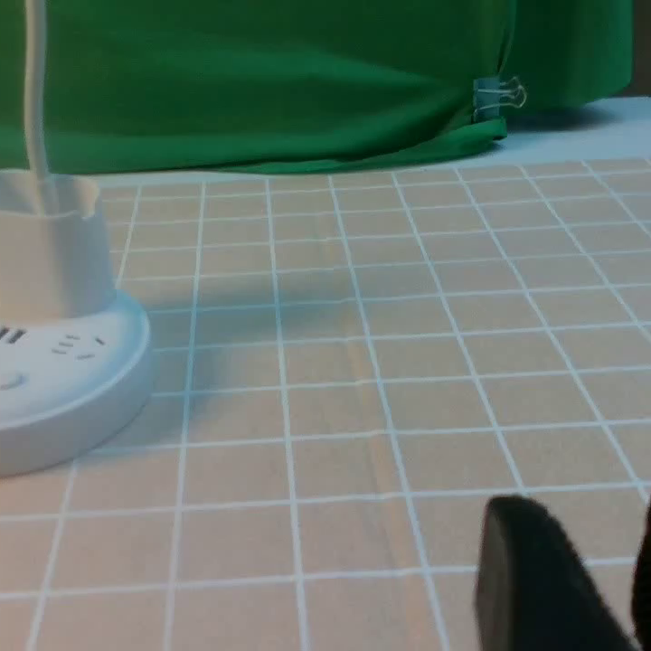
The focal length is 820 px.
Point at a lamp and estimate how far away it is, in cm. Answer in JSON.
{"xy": [4, 388], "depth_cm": 35.8}
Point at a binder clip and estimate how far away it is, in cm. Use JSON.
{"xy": [500, 92], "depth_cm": 61.9}
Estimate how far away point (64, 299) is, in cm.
40.0
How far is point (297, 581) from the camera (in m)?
0.307
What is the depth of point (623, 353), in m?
0.421
